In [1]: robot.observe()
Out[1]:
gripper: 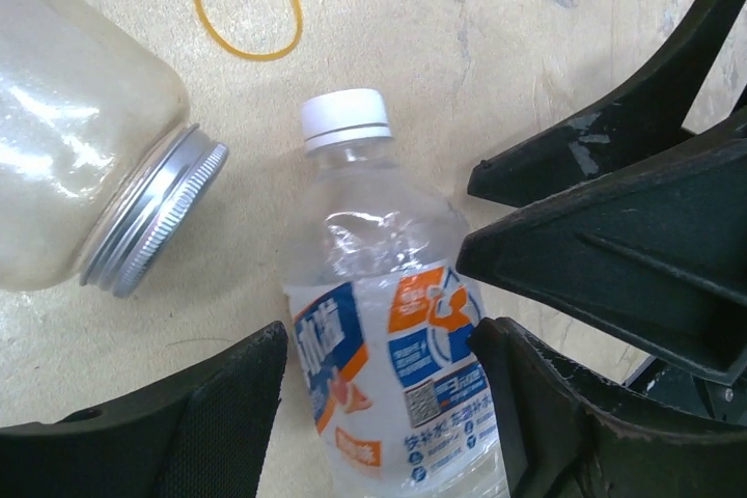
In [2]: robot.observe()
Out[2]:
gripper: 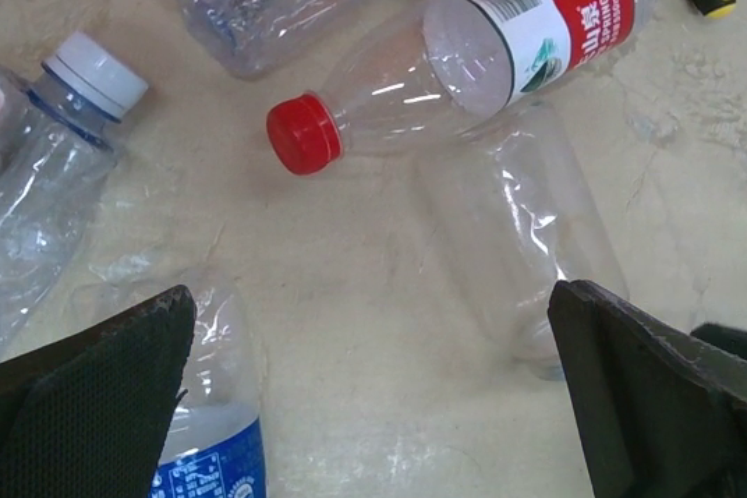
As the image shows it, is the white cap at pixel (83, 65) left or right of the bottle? left
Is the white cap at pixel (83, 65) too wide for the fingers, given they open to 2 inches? no
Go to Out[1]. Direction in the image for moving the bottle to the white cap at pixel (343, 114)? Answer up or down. up
